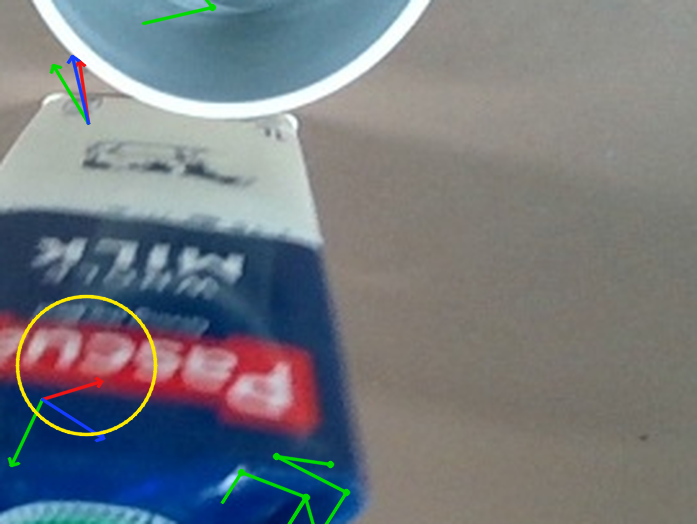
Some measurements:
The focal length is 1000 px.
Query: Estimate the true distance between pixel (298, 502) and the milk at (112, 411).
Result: About 27 mm
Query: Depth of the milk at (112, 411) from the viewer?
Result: About 128 mm
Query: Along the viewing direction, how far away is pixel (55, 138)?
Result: About 224 mm
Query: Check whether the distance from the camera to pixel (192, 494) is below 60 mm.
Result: No
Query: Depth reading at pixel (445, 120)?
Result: About 300 mm
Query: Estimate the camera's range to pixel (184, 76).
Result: About 212 mm
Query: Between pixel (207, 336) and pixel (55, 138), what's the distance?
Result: About 98 mm
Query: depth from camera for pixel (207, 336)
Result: About 147 mm
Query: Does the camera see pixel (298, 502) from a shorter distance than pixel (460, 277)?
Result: Yes
